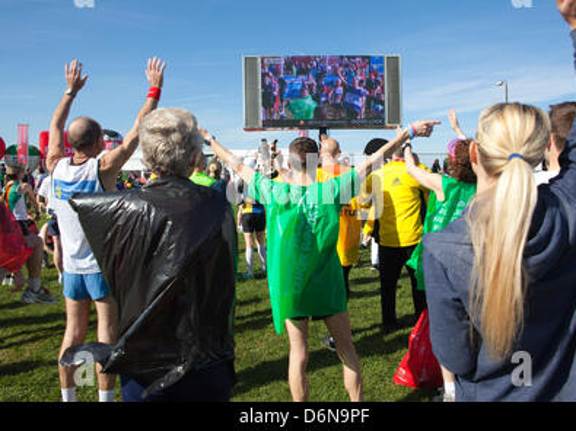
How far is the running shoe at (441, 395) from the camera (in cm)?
346.1
